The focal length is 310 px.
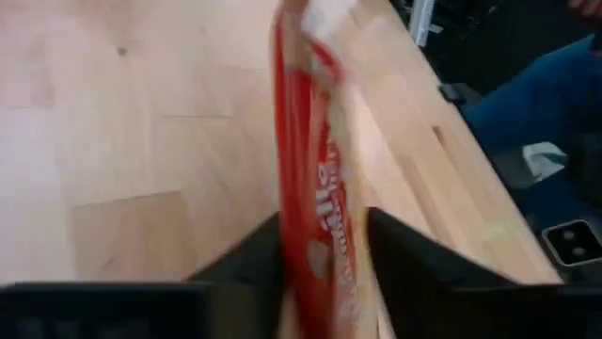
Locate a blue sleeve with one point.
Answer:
[536, 104]

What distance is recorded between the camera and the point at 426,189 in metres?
0.28

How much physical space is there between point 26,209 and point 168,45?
127 mm

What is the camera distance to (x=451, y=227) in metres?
0.27

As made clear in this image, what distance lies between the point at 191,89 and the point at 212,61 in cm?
3.3

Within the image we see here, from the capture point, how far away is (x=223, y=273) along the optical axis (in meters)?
0.06

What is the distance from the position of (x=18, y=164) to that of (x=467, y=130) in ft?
1.38

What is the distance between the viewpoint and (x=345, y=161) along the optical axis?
9.2 cm

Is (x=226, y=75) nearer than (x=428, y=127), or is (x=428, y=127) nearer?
(x=226, y=75)

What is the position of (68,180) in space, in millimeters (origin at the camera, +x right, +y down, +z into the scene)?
(-104, 3, 134)

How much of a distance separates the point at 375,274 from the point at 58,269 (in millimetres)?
121

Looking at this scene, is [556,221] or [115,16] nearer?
[115,16]

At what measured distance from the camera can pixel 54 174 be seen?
0.13m

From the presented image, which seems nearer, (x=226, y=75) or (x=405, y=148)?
(x=226, y=75)

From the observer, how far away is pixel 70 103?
0.15m

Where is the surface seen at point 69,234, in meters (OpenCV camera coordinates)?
(-0.097, 0.025, 0.125)

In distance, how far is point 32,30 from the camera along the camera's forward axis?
0.16m

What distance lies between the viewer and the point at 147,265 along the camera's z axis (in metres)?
0.13
